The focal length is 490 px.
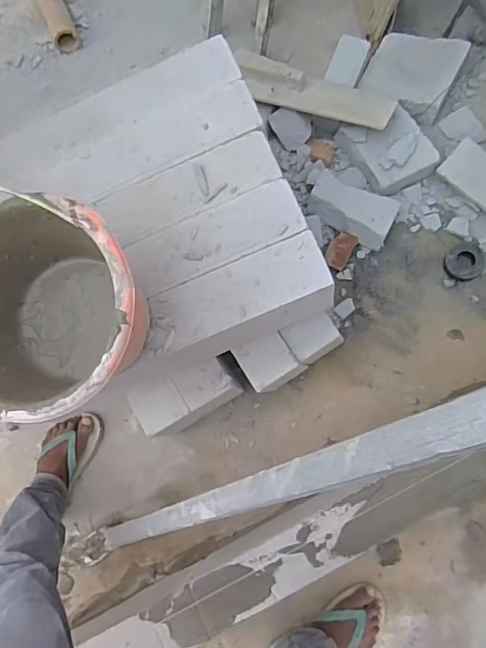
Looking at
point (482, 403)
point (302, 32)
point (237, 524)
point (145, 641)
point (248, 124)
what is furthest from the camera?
point (302, 32)

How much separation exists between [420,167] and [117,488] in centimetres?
99.3

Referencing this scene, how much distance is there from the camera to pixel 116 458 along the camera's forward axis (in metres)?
1.145

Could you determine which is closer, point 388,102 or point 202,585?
point 202,585

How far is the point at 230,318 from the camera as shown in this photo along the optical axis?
770mm

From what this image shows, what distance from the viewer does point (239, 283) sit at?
773 mm

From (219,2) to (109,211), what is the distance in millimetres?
692

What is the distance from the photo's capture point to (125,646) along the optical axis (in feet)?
2.939

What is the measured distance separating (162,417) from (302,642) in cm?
53.3

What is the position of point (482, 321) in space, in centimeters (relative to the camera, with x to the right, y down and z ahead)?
(53.6, -0.5, 109.9)

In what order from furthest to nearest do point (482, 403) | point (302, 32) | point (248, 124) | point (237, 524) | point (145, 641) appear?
point (302, 32)
point (237, 524)
point (145, 641)
point (248, 124)
point (482, 403)

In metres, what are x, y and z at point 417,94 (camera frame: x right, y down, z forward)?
(0.399, -0.526, 1.123)

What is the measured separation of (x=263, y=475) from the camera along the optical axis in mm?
542

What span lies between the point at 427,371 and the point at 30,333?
82.4cm

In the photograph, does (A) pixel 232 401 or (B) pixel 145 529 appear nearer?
(B) pixel 145 529

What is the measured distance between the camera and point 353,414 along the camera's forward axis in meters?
1.096

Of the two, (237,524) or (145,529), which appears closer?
(145,529)

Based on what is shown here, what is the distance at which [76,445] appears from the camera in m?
1.123

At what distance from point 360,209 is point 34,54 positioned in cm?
97.2

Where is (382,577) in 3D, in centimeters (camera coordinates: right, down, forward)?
(28.9, 52.5, 101.4)

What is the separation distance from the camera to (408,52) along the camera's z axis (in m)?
1.146

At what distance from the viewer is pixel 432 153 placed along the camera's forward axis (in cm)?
107.6

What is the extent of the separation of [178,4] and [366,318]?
3.186 feet
